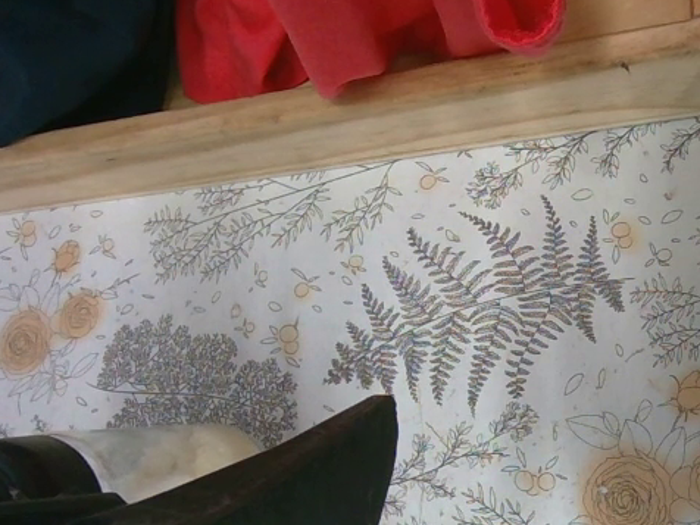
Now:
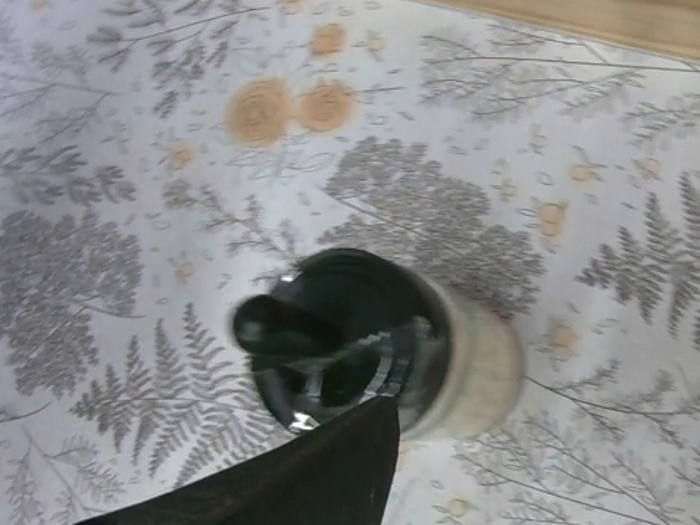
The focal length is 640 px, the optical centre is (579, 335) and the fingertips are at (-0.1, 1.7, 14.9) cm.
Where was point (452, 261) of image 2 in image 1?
[219, 407]
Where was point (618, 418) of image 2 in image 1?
[393, 491]
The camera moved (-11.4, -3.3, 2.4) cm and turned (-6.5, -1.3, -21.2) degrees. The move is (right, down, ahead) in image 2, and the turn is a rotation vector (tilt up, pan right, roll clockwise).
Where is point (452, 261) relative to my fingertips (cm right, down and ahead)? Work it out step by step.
Match in image 1: (219, 407)
Lens distortion: small
Without the rotation = (219, 407) rotated by (6.5, 1.3, 21.2) degrees = (247, 204)
Disparity in x = 247 - 452 = -205 px
Pixels from centre = 247 - 579 = -332 px
Depth = (focal length * move right - pixels from centre * move ahead) / disparity = (640 * (-11.4) - (-332) * 2.4) / (-205) = (-7296 - (-796.8)) / (-205) = -6499.2 / (-205) = 31.7 cm
Right of the camera = (x - centre x) * depth / focal length = (452 - 579) * 31.7 / 640 = -6.3 cm
Down from the camera = (y - centre y) * depth / focal length = (261 - 335) * 31.7 / 640 = -3.7 cm
From the fingertips = (right, down, depth) - fingertips = (-6.3, -3.7, 31.7) - (-0.1, 1.7, 14.9) = (-6.2, -5.4, 16.8) cm
Would closing now pinch that exact spot? no
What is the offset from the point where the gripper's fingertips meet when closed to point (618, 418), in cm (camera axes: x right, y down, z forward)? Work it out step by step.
Match in image 1: (393, 491)
Lens distortion: small
Without the rotation = (393, 491) rotated by (6.5, 1.3, 21.2) degrees = (381, 344)
Disparity in x = 381 - 618 = -237 px
Pixels from centre = 381 - 579 = -198 px
Depth = (focal length * move right - pixels from centre * move ahead) / disparity = (640 * (-11.4) - (-198) * 2.4) / (-237) = (-7296 - (-475.2)) / (-237) = -6820.8 / (-237) = 28.8 cm
Right of the camera = (x - centre x) * depth / focal length = (618 - 579) * 28.8 / 640 = 1.8 cm
Down from the camera = (y - centre y) * depth / focal length = (418 - 335) * 28.8 / 640 = 3.7 cm
From the fingertips = (right, down, depth) - fingertips = (1.8, 3.7, 28.8) - (-0.1, 1.7, 14.9) = (1.9, 2.0, 13.9) cm
Would closing now pinch that exact spot? no
